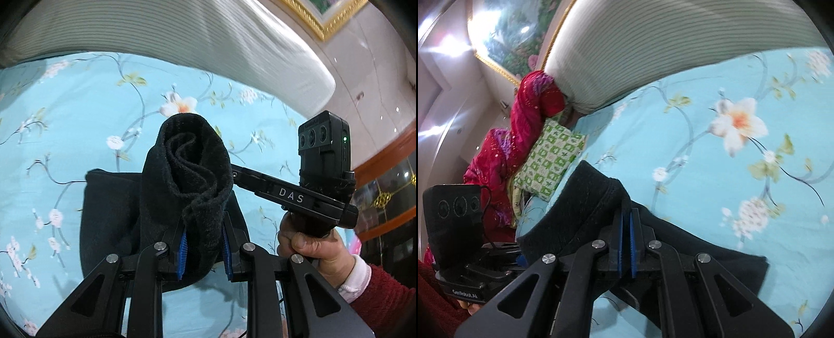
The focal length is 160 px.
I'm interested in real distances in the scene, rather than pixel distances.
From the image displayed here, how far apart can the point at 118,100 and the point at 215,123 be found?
0.797 feet

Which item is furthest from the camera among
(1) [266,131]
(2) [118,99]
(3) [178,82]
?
(1) [266,131]

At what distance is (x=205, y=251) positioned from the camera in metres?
0.103

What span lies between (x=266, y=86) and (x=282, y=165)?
321 millimetres

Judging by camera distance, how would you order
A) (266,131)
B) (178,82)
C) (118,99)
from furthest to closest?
(266,131)
(178,82)
(118,99)

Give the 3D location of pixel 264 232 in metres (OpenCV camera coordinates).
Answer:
(0.125, 0.126, 0.310)

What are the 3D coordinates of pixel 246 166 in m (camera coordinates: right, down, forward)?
(0.102, -0.019, 0.386)

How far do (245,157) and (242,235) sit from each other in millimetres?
327

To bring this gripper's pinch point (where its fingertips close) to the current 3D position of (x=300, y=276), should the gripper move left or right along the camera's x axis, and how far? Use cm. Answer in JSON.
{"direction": "right", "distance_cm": 4.2}

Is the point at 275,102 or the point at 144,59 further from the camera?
the point at 275,102

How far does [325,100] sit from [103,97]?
1.013 m

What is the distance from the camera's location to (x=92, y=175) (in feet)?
0.716

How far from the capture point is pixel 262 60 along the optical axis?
1.391 feet

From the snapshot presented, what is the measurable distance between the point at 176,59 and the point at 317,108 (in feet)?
2.590

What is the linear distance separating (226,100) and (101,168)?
0.383 meters

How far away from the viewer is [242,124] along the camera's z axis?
43.9 cm

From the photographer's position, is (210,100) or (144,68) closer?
(144,68)

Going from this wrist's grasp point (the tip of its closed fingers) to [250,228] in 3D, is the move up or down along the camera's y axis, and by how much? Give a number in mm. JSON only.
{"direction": "down", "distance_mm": 77}

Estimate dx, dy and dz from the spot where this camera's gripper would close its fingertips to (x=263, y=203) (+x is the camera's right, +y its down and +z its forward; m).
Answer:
(0.129, 0.032, 0.205)

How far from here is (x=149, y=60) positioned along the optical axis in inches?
12.80

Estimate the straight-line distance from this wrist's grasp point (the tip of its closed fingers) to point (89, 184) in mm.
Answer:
209

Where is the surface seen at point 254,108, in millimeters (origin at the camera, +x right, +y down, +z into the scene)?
(164, -218, 488)

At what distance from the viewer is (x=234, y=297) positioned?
234 millimetres

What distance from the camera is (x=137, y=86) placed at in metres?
0.307

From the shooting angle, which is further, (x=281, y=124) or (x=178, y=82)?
(x=281, y=124)

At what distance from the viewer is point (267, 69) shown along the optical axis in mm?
457

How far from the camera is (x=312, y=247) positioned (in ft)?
0.369
